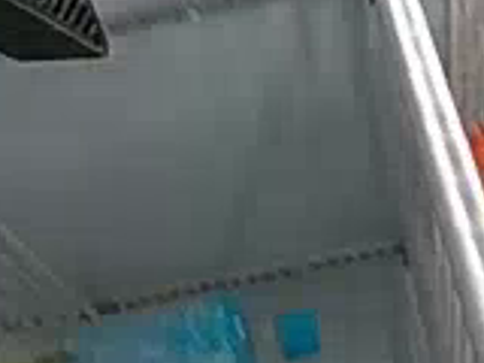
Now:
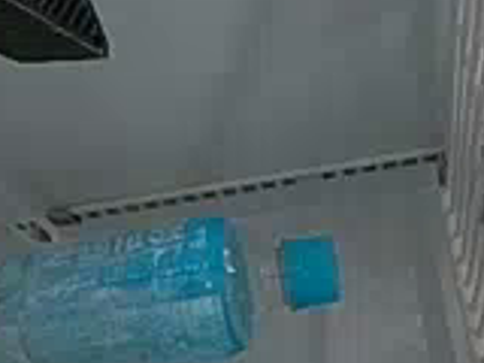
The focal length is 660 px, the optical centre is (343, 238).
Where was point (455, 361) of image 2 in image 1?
out of view
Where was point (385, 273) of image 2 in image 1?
[365, 342]
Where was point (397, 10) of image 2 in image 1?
[356, 143]
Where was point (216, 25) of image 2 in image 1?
[226, 159]
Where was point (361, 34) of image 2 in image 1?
[332, 160]
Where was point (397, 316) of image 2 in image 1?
out of view
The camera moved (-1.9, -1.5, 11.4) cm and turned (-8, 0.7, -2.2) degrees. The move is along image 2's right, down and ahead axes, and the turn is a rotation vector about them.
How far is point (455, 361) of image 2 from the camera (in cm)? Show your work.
Match in image 1: out of view, so can't triangulate
Depth ~ 43.1 cm
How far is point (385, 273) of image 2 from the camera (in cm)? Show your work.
Match in image 1: (365, 342)
Lens distortion: small
Corrected for the turn = (365, 342) rotated by (8, -0.7, 2.2) degrees = (355, 250)
Parallax in x = 355 - 385 = -30 px
Pixels from centre = 355 - 343 = 12 px
Depth = (focal length * move right - pixels from centre * move ahead) / parallax = (660 * (-1.9) - 12 * 11.4) / (-30) = (-1254 - 136.8) / (-30) = -1390.8 / (-30) = 46.4 cm
